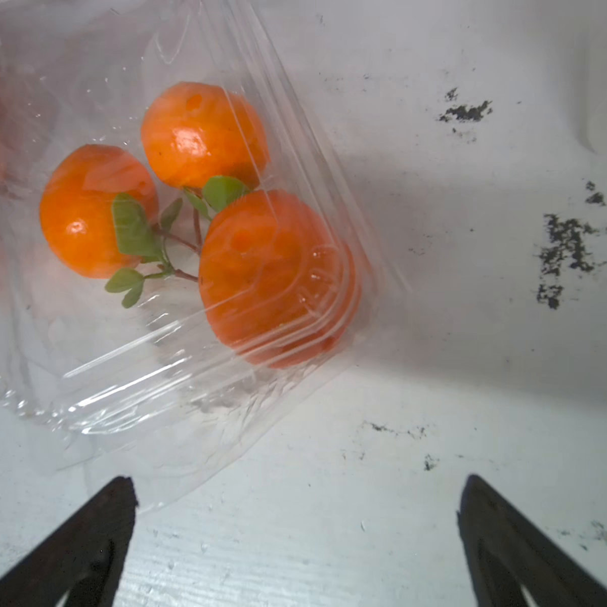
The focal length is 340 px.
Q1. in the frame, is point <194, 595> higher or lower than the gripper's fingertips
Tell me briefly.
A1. In the frame, point <194, 595> appears lower than the gripper's fingertips.

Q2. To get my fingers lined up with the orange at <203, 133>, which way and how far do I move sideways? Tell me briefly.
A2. 0.045 meters left or so.

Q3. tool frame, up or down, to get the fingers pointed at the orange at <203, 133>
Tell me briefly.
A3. Shift up.

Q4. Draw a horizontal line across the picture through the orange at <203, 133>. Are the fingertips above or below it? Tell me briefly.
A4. The fingertips appear below the orange at <203, 133> in the picture.

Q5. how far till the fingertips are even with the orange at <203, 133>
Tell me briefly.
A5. 0.111 meters in the pointing direction.

